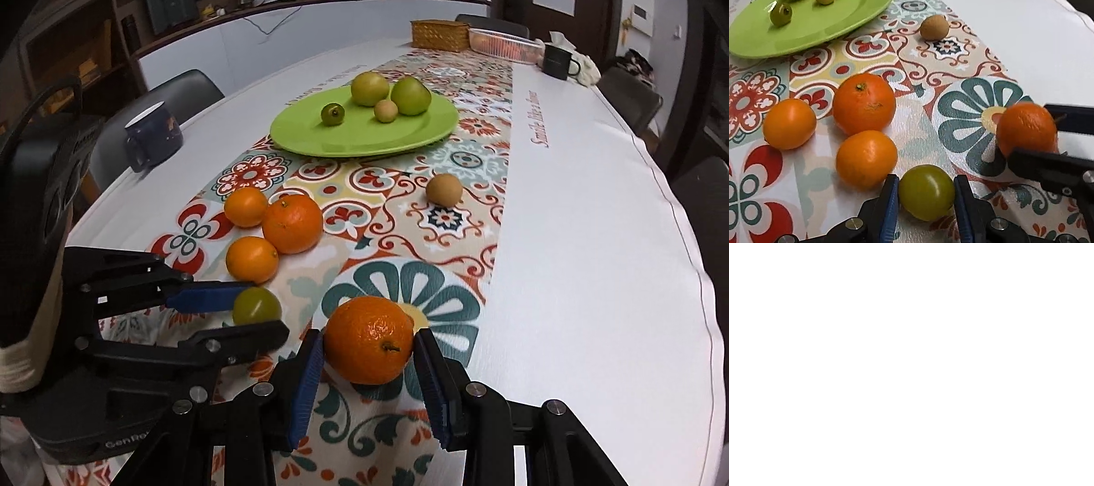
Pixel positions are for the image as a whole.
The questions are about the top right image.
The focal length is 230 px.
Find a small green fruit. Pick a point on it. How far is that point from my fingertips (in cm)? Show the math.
Where the fingertips would meet: at (926, 183), depth ≈ 13.1 cm
Small green fruit: at (926, 192), depth ≈ 10.8 cm
Forward = object depth − fingertip depth = 10.8 − 13.1 = -2.3 cm
Right of the fingertips ≈ 0.0 cm
Down from the fingertips ≈ -0.1 cm
Straight-line distance = √(forward² + right² + down²) = √((-2.3)² + 0.0² + (-0.1)²) = 2.3 cm
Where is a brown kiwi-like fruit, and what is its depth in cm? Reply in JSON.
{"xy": [935, 27], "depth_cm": 20.1}
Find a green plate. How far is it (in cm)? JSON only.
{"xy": [839, 18], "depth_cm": 22.3}
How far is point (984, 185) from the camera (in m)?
0.138
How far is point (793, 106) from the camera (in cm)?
12.7
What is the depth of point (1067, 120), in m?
0.128
